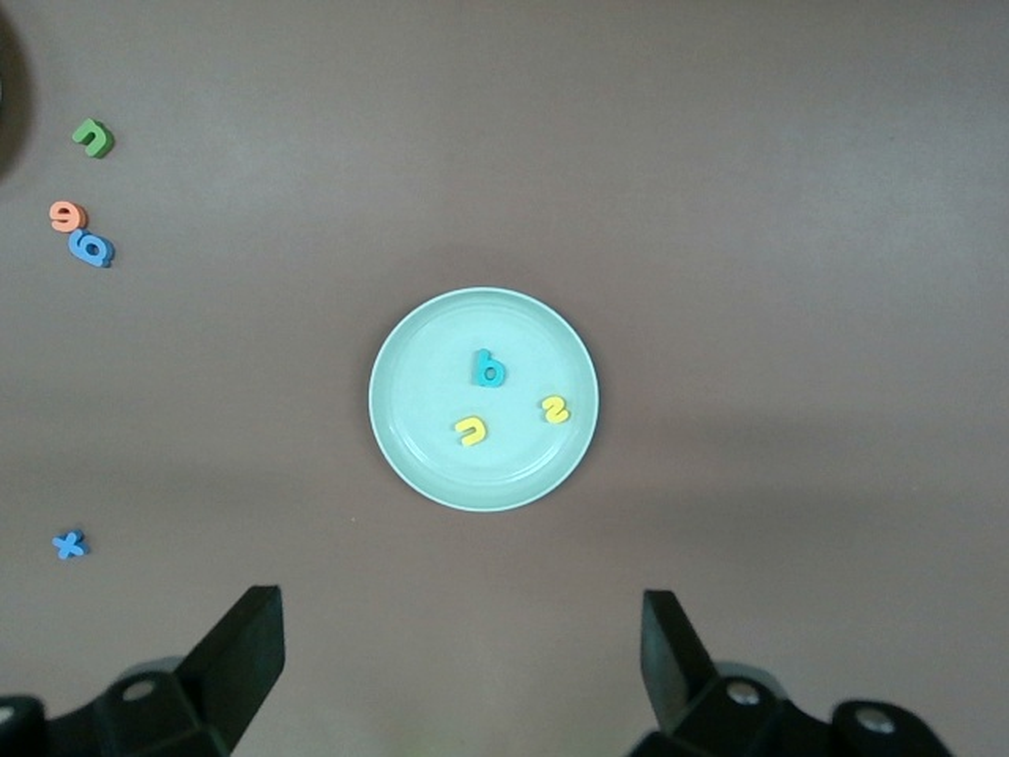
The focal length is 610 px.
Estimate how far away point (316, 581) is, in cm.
58.9
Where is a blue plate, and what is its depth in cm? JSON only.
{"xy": [478, 354], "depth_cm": 54.0}
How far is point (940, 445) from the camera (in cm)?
56.2
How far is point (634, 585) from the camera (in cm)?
58.8
